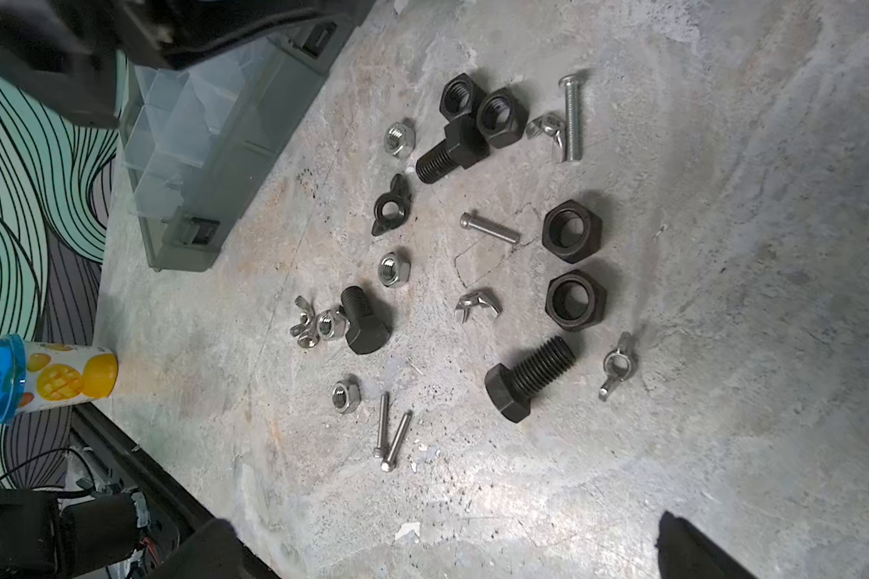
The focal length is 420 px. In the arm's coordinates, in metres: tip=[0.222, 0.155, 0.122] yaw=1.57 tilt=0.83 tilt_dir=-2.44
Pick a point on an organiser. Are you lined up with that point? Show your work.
Organiser: pixel (241, 178)
Going straight down, the gripper lands at: (590, 456)
Offset right in the picture ≈ -0.274 m
Offset up in the picture ≈ 0.184 m
Picture right, in the arm's axes = (cos(yaw), sin(yaw)) = (cos(1.57), sin(1.57)) = (0.001, 1.000)
Picture up, in the arm's axes = (-sin(yaw), cos(yaw)) = (-1.000, 0.001)
Move = offset right × picture right + offset up × picture up = -0.274 × (0.001, 1.000) + 0.184 × (-1.000, 0.001) = (-0.184, -0.274) m
Target = tip + move = (0.222, 0.155) + (-0.184, -0.274) = (0.038, -0.119) m
Distance to move = √((-0.184)² + (-0.274)²) = 0.330 m
Lined up (within 0.02 m)? 0.330 ≥ 0.02, so no
